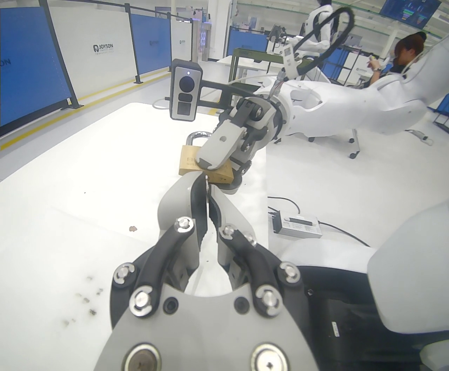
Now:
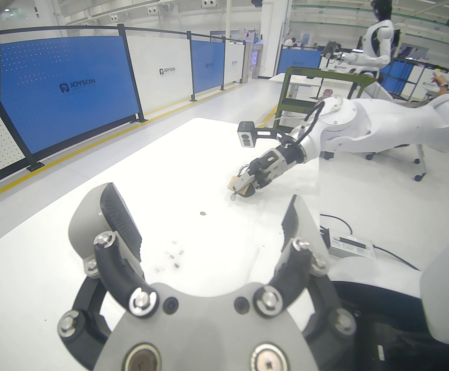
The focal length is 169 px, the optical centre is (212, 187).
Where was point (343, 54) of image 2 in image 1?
[287, 38]
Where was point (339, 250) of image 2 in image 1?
[289, 230]
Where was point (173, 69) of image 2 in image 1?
[110, 45]
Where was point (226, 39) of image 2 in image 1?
[172, 15]
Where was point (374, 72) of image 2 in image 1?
[315, 57]
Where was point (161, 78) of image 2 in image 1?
[96, 56]
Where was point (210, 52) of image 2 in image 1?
[154, 29]
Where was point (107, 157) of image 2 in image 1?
[33, 154]
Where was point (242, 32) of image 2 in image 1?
[189, 10]
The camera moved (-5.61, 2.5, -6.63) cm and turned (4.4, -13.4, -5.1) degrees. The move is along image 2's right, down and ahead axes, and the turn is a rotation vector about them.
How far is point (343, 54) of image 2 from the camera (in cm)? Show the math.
Same point in image 1: (287, 38)
Lens distortion: too large to triangulate
Depth ≈ 155.2 cm
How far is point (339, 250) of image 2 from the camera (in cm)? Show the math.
Same point in image 1: (289, 230)
Lens distortion: too large to triangulate
Depth ≈ 88.5 cm
